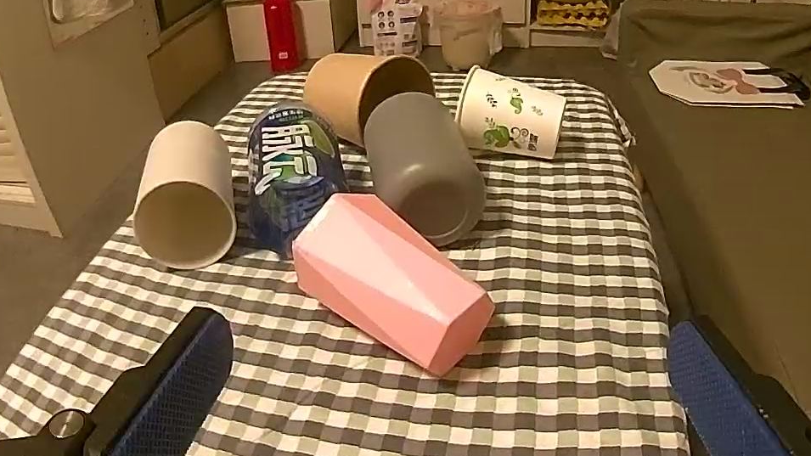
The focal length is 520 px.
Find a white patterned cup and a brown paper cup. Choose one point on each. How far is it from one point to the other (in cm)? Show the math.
White patterned cup: at (512, 122), depth ~ 40.9 cm
Brown paper cup: at (360, 90), depth ~ 39.4 cm
Gap across the image ~ 12.0 cm
Depth gap = 40.9 - 39.4 = 1.5 cm
Straight-line distance = sqrt(gap across the image**2 + depth gap**2) = sqrt(12.0**2 + 1.5**2) = 12.1 cm
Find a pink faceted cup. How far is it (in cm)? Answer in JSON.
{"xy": [388, 281], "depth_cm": 24.7}
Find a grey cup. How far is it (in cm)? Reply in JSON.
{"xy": [422, 166], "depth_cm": 31.7}
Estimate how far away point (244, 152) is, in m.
0.455
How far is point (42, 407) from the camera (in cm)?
21.1
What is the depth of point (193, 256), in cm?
32.7
